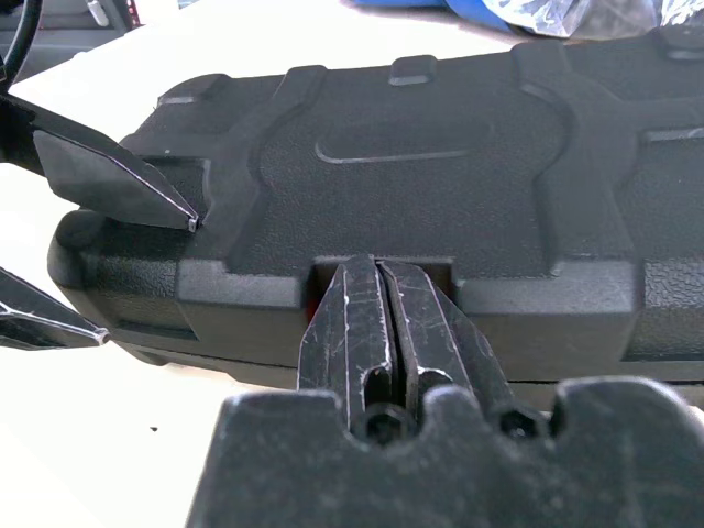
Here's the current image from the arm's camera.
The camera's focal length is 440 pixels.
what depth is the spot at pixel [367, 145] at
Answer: 14.9 cm
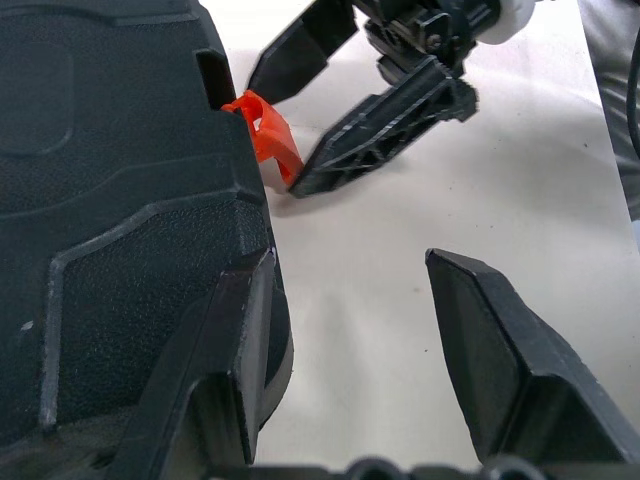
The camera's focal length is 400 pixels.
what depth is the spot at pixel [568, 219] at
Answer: 20.4 cm
